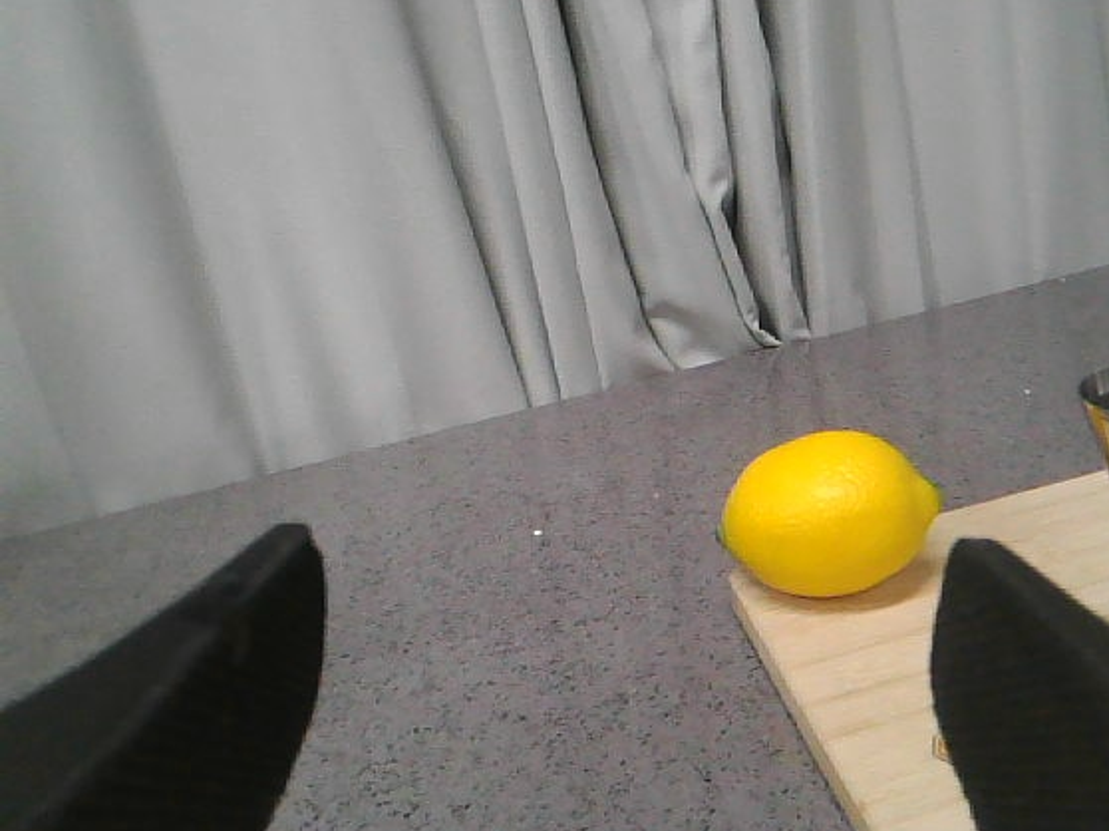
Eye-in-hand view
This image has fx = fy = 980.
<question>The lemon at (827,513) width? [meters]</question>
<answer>Maybe 0.077 meters.</answer>
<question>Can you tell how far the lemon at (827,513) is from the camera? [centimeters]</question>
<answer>The lemon at (827,513) sits about 38.5 centimeters away.</answer>
